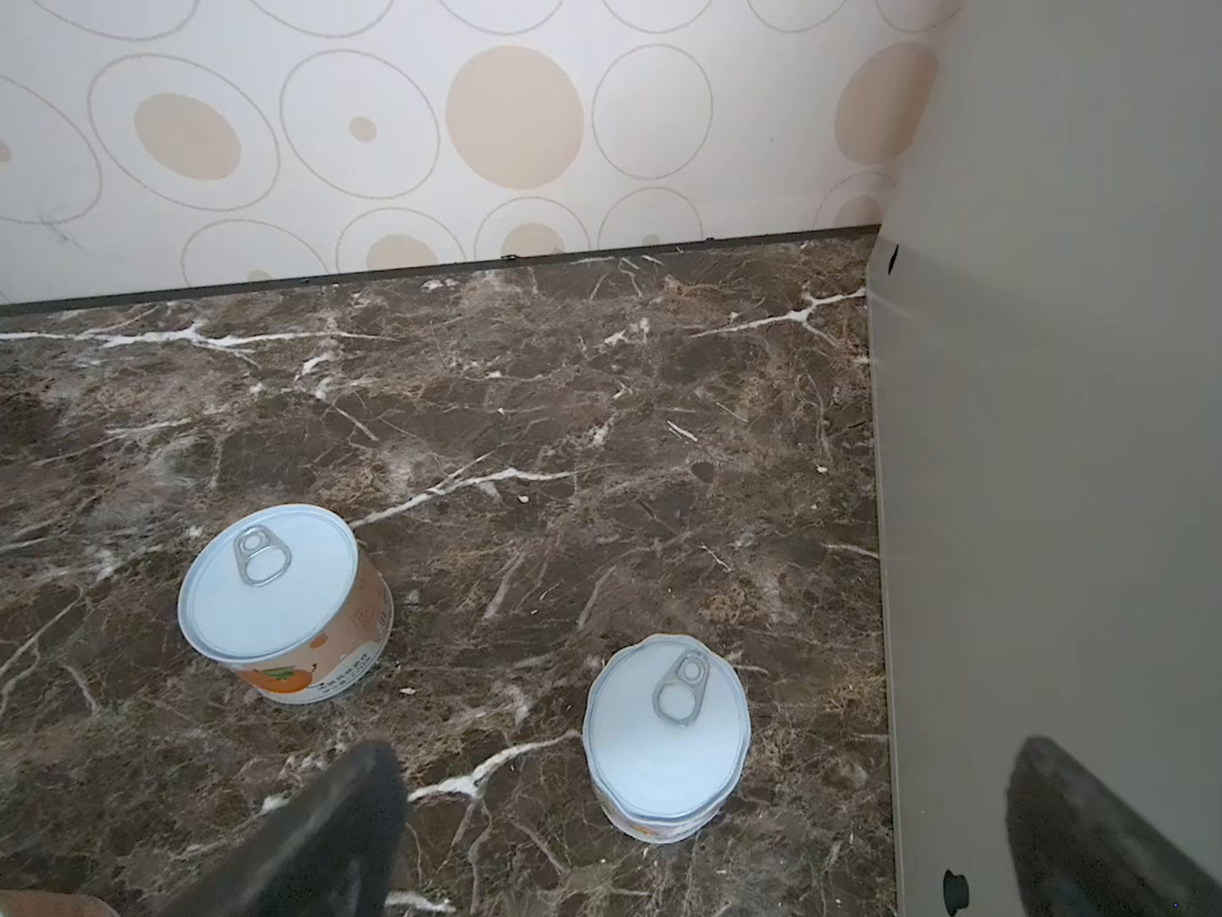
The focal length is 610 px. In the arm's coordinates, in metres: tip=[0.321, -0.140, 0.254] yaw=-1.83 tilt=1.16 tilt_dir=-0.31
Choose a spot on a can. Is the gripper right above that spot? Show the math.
Can: at (282, 600)
Where the gripper would land: (640, 909)
Gap right in the image ≈ -0.175 m
Gap up in the image ≈ 0.107 m
Image right, in the arm's axes = (cos(yaw), sin(yaw)) = (cos(-1.83), sin(-1.83)) = (-0.256, -0.967)
Image up, in the arm's axes = (-sin(yaw), cos(yaw)) = (0.967, -0.256)
Move = gap right · image right + gap up · image up = -0.175 · (-0.256, -0.967) + 0.107 · (0.967, -0.256) = (0.148, 0.142) m
Target = tip + move = (0.321, -0.140) + (0.148, 0.142) = (0.469, 0.002) m
Distance to move = √(0.148² + 0.142²) = 0.205 m
Lined up (within 0.02 m)? 0.205 ≥ 0.02, so no
